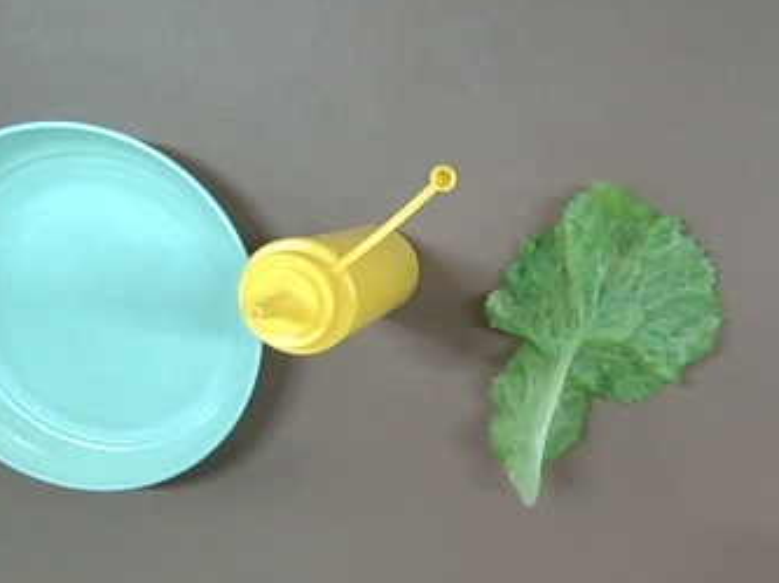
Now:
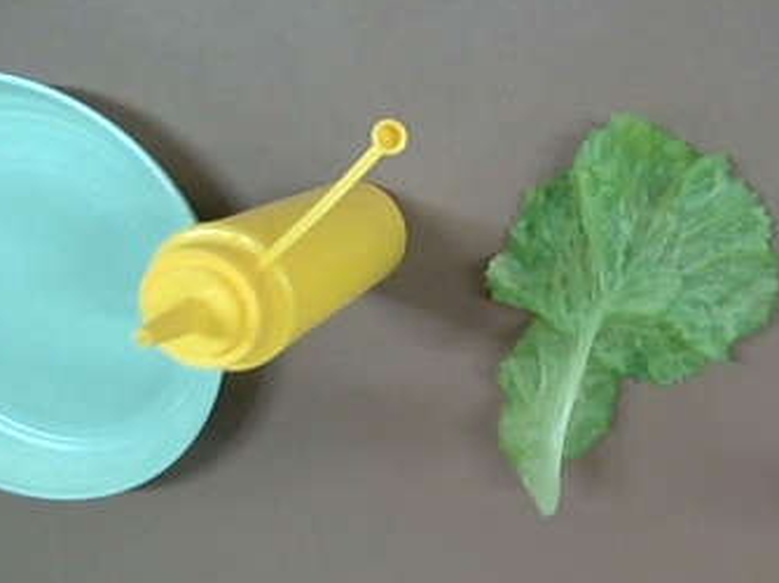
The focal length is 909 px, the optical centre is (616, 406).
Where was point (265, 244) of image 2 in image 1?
[337, 256]
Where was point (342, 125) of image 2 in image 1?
[371, 182]
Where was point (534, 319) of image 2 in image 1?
[522, 344]
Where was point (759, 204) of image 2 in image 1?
[705, 257]
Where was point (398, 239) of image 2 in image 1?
[412, 276]
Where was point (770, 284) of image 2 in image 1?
[714, 320]
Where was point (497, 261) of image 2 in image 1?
[493, 295]
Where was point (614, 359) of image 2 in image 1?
[587, 378]
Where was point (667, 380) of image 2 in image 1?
[629, 399]
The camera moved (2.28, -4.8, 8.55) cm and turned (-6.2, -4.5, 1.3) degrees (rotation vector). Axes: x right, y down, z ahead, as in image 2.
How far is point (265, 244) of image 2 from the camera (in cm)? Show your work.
Same point in image 1: (337, 256)
Lens distortion: small
Without the rotation = (337, 256) rotated by (6.2, 4.5, -1.3) degrees = (403, 163)
Disparity in x = 403 - 265 = 138 px
Pixels from centre = 403 - 616 = -213 px
Depth = (focal length × move right - pixels from centre × move ahead) / disparity = (909 × 2.28 - (-213) × 8.55) / 138 = (2072.52 - (-1821.15)) / 138 = 3893.67 / 138 = 28.2 cm
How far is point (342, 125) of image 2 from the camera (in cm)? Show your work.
Same point in image 1: (371, 182)
Lens distortion: small
Without the rotation = (371, 182) rotated by (6.2, 4.5, -1.3) degrees = (433, 85)
Disparity in x = 433 - 342 = 91 px
Pixels from centre = 433 - 616 = -183 px
Depth = (focal length × move right - pixels from centre × move ahead) / disparity = (909 × 2.28 - (-183) × 8.55) / 91 = (2072.52 - (-1564.65)) / 91 = 3637.17 / 91 = 40.0 cm
